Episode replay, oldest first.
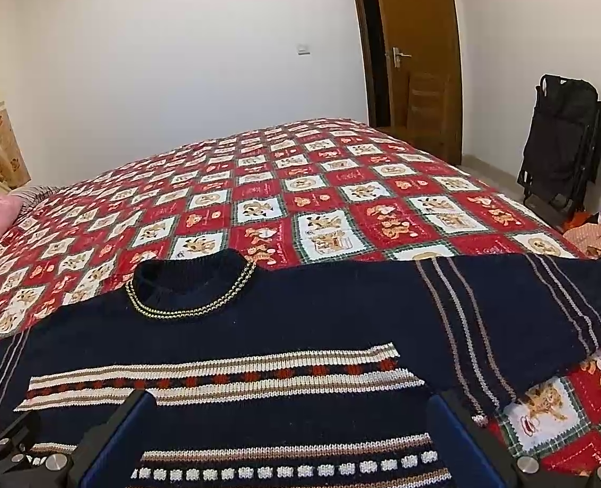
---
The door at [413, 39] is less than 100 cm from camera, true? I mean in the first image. No.
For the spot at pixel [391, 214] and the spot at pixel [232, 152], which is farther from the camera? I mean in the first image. The spot at pixel [232, 152] sits farther back.
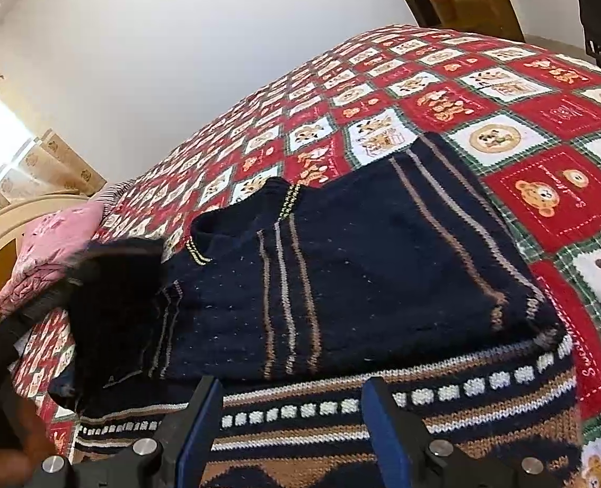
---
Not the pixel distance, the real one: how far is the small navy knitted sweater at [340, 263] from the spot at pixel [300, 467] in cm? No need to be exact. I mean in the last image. 14 cm
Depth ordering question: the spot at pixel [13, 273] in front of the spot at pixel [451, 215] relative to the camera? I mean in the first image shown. No.
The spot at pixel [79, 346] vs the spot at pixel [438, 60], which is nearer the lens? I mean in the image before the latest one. The spot at pixel [79, 346].
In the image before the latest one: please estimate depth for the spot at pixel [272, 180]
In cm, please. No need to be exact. Its depth is about 68 cm.
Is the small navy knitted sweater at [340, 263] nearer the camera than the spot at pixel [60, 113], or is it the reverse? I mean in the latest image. The nearer one is the small navy knitted sweater at [340, 263].
